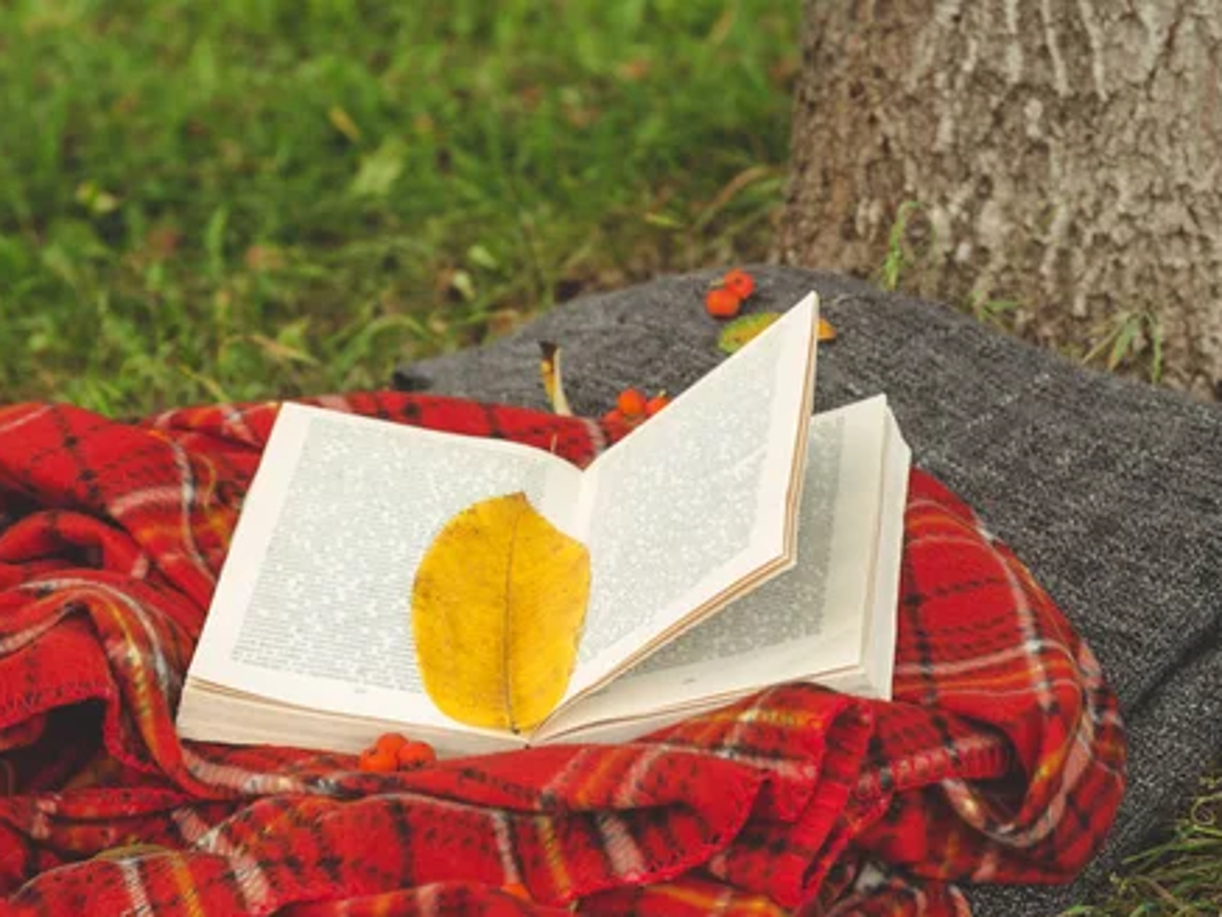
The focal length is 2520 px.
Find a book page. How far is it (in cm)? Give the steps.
Pixel: (697, 496)
Edge pixels: (574, 689), (817, 306)
Span in the image = sqrt((817 - 574)^2 + (689 - 306)^2) = 454 px
Physical span: about 16.8 cm
Distance from the camera = focal length * physical span / span in the image = 2520 * 16.8 / 454 = 93.3 cm
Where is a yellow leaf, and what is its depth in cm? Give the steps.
Pixel: (499, 613)
Edge pixels: (487, 725), (513, 496)
Span in the image = sqrt((513 - 487)^2 + (725 - 496)^2) = 230 px
Physical span: about 8.9 cm
Distance from the camera = focal length * physical span / span in the image = 2520 * 8.9 / 230 = 97.5 cm
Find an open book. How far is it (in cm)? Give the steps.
Pixel: (655, 526)
Edge pixels: (208, 622), (901, 504)
Span in the image = sqrt((901 - 208)^2 + (622 - 504)^2) = 703 px
Physical span: about 26.5 cm
Distance from the camera = focal length * physical span / span in the image = 2520 * 26.5 / 703 = 95.0 cm
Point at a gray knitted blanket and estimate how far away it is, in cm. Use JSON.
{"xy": [1050, 485], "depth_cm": 105.4}
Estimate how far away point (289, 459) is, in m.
1.035
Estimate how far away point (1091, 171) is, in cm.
112.7
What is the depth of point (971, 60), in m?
1.144
